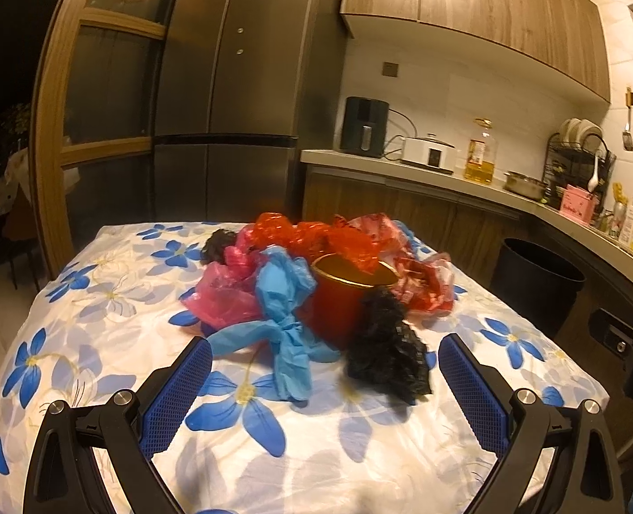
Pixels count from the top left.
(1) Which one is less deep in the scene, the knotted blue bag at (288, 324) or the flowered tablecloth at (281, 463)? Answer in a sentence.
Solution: Between the knotted blue bag at (288, 324) and the flowered tablecloth at (281, 463), the lens is nearest to the flowered tablecloth.
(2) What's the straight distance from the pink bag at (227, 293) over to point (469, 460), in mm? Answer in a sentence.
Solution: The actual distance between the pink bag at (227, 293) and point (469, 460) is close to 264 millimeters.
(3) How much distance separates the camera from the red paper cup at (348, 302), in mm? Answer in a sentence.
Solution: From where the picture was taken, the red paper cup at (348, 302) is about 231 millimeters away.
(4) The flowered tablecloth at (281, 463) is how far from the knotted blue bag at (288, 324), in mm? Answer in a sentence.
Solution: In the real scene, the knotted blue bag at (288, 324) and the flowered tablecloth at (281, 463) are separated by 113 millimeters, point to point.
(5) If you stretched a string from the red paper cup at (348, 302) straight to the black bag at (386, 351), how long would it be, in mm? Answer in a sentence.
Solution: The black bag at (386, 351) lies at a distance from the red paper cup at (348, 302) of about 55 millimeters.
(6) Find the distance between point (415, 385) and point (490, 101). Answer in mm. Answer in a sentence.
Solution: Point (490, 101) lies at a distance from point (415, 385) of about 1661 millimeters.
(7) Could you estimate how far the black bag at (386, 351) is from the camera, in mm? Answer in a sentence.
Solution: The range from the camera to the black bag at (386, 351) is 225 millimeters.
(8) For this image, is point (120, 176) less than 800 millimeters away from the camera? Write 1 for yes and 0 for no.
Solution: 0
